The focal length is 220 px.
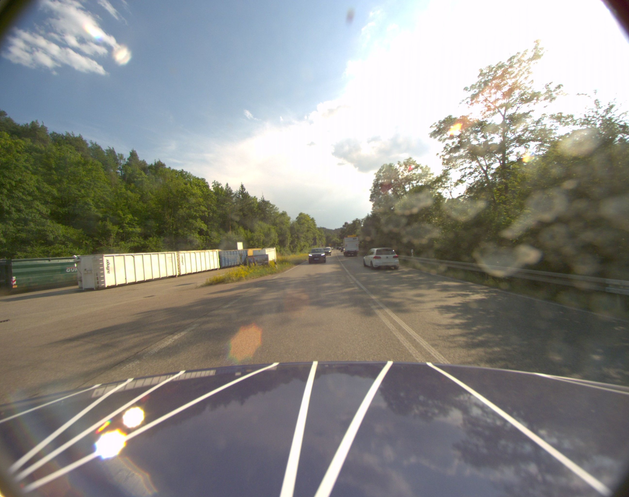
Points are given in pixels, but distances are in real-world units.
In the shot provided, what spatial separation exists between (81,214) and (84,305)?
30093mm

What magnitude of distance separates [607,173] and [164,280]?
85.8 feet

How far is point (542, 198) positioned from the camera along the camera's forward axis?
312 inches

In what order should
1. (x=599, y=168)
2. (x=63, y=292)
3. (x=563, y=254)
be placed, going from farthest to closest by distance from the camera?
(x=63, y=292) > (x=563, y=254) > (x=599, y=168)

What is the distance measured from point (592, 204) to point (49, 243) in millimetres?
49813

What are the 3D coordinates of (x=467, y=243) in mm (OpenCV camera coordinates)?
(8723, -307, 12596)

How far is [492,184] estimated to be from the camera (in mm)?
15989

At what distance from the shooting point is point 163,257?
817 inches

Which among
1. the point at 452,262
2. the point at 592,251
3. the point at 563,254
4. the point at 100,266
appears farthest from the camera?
the point at 100,266

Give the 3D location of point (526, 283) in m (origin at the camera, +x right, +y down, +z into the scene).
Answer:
(6.72, 1.11, 6.97)

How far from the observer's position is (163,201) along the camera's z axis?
145 ft

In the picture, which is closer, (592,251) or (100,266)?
(592,251)

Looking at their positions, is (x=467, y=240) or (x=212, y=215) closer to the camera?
(x=467, y=240)

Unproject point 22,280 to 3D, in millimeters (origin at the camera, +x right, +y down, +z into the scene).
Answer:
(-21341, 2361, 16232)

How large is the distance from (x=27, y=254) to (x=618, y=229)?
44.2 m

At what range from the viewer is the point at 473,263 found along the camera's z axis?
454 inches

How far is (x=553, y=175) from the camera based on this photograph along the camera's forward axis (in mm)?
7300

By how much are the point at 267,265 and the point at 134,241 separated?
34.6m

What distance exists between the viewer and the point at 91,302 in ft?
39.7

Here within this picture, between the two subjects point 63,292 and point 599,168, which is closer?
point 599,168

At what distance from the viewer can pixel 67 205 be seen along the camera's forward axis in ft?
110

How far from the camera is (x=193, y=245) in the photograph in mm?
43756

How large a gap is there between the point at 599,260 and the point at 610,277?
23.0 inches
